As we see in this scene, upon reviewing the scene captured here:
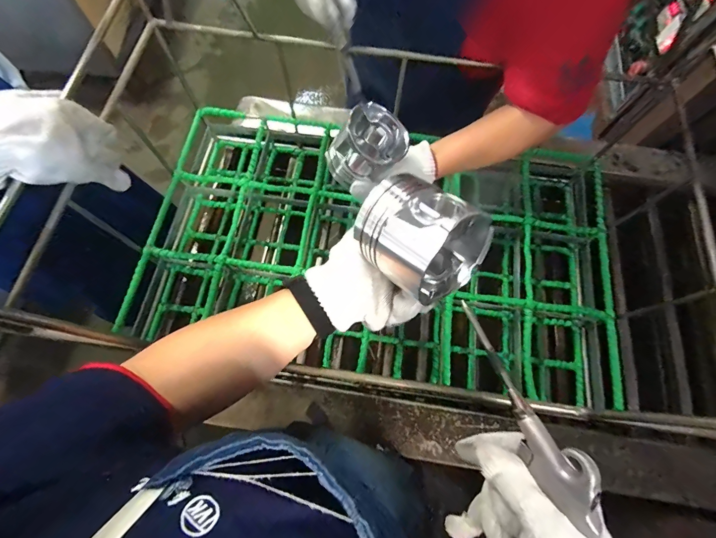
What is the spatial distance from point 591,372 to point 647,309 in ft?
1.004

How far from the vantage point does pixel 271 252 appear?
2.272 ft

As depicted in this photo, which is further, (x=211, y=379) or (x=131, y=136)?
(x=131, y=136)

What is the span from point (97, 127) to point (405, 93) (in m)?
0.468

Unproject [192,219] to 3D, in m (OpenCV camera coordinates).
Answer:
(-0.348, -0.104, 0.717)

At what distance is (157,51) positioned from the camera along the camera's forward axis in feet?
4.719

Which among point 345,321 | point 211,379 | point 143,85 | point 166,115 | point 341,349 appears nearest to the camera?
point 211,379

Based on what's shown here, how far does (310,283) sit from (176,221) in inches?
18.70

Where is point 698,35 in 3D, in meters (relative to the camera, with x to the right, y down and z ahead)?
(0.645, -0.442, 0.646)

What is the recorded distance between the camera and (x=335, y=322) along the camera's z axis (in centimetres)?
34.6

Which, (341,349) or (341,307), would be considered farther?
(341,349)

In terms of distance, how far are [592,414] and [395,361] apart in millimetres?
318

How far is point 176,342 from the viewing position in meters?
0.314

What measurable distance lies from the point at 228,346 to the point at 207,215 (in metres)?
0.503

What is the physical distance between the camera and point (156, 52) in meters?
1.435

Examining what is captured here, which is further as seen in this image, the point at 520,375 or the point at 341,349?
the point at 341,349

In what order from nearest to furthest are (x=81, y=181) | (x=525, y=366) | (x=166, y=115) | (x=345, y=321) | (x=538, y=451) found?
(x=538, y=451) < (x=345, y=321) < (x=81, y=181) < (x=525, y=366) < (x=166, y=115)

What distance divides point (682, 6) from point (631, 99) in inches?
7.22

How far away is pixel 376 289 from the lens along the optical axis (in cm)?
35.8

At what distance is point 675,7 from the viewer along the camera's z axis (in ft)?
2.394

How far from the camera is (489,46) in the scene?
0.481 meters

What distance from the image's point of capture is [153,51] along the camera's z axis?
141.4 cm

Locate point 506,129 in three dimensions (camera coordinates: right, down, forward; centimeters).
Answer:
(21.1, -19.9, 48.7)
